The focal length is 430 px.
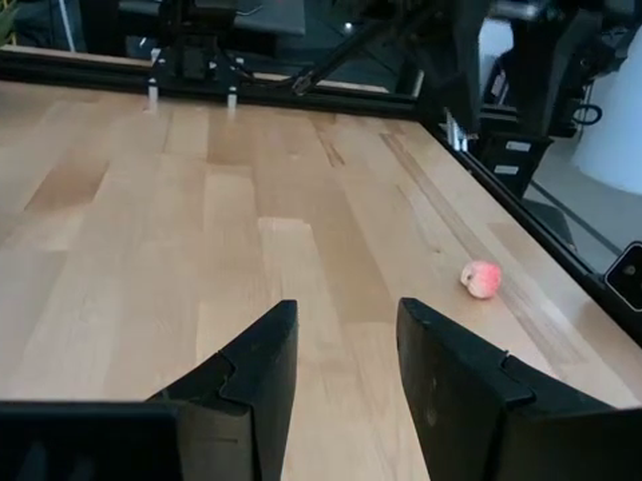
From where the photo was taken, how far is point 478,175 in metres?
0.576

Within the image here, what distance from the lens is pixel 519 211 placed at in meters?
0.493

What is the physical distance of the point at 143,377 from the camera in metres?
0.234

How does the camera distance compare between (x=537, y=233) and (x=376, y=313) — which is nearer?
(x=376, y=313)

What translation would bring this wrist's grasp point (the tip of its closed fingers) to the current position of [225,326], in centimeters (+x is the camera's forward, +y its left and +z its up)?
(16.6, 6.8, -3.5)

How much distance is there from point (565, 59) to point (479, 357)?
286 mm

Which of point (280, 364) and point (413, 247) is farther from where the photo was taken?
point (413, 247)

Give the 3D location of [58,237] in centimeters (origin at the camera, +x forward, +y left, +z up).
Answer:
(31.8, 19.8, 0.3)

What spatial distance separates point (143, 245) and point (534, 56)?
30.9cm

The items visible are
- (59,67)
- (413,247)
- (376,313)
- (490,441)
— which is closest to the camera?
(490,441)

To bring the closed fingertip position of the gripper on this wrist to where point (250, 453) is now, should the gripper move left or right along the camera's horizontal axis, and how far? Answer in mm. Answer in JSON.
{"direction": "left", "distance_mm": 17}

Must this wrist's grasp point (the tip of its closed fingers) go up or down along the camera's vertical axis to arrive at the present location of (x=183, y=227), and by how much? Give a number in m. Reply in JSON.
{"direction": "up", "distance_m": 0.031}

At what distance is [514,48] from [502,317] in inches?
7.73

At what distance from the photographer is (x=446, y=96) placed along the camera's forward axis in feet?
0.897

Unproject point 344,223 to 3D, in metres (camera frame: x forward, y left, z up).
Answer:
(0.406, -0.022, 0.015)

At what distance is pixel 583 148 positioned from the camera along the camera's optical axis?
10.396 feet

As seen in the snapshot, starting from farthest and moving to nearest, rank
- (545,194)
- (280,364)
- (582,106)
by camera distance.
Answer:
(545,194) → (582,106) → (280,364)

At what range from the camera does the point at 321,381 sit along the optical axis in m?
0.255

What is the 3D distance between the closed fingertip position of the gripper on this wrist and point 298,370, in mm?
161

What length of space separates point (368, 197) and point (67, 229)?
0.281 metres

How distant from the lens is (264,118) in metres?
0.596

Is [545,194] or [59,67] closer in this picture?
[59,67]

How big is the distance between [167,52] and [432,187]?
1.345 feet

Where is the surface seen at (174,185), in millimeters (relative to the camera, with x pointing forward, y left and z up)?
(410, 140, 53)

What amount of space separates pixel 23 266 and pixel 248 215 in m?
0.175

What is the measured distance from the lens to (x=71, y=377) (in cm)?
22.6

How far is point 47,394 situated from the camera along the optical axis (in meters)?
0.215
